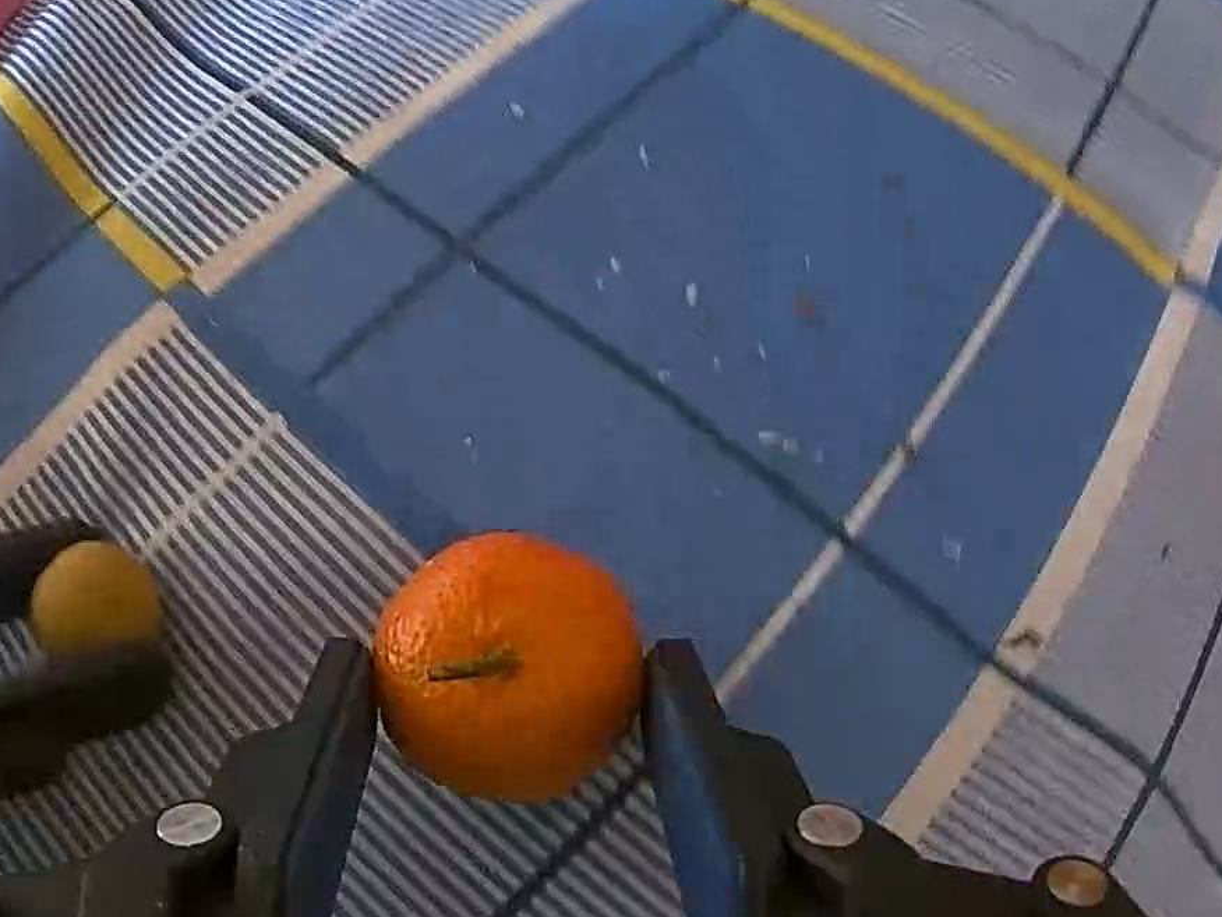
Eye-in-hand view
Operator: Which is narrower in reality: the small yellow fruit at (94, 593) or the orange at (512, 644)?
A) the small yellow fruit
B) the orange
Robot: A
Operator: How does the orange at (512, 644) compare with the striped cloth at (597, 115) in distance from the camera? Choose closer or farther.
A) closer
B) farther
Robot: A
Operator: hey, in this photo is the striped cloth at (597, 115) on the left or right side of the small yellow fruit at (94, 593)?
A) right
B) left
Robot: A
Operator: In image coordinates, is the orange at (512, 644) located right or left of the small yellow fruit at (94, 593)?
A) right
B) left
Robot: A
